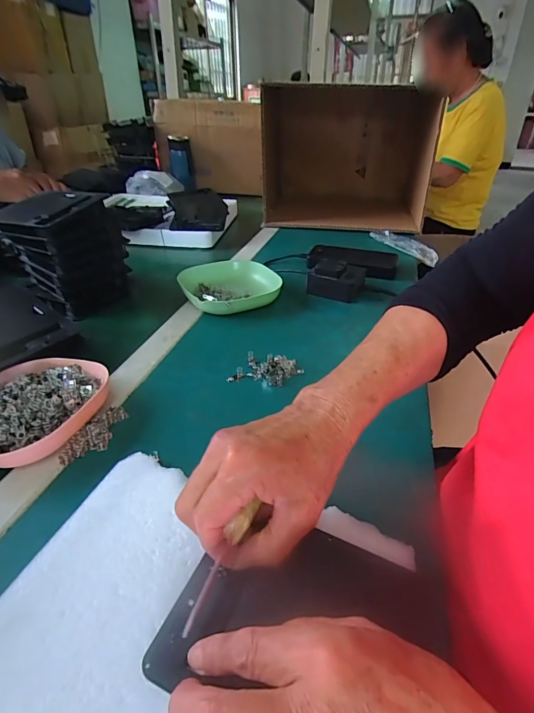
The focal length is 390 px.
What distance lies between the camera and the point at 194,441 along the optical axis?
36.8cm

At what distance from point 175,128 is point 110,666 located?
1.22 metres

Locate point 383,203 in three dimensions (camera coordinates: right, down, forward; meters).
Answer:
(0.323, -0.425, 1.093)

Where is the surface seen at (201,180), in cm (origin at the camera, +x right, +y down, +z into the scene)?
(-19.8, -53.5, 121.5)

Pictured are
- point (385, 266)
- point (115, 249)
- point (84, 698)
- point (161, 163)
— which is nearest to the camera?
point (84, 698)

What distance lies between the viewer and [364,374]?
0.901 feet

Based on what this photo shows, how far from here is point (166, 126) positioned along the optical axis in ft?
3.59

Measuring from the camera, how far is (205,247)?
0.81 m

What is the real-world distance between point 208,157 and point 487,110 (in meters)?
0.92

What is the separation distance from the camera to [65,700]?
194 millimetres

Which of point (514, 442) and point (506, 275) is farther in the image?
point (506, 275)

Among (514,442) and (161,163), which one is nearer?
(514,442)

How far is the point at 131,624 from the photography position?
0.22 meters

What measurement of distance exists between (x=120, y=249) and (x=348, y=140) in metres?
0.75

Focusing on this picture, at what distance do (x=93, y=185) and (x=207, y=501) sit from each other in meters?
1.19

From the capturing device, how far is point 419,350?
290 mm

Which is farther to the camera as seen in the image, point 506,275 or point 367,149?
point 367,149

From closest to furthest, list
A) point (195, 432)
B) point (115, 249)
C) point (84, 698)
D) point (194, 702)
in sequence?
point (194, 702), point (84, 698), point (195, 432), point (115, 249)

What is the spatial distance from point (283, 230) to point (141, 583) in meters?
0.78

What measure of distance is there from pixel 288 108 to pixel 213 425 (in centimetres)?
79.1

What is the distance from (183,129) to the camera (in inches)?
43.44

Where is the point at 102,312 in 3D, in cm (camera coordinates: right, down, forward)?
(-23.8, -6.4, 58.0)

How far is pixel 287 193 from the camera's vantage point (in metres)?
1.06
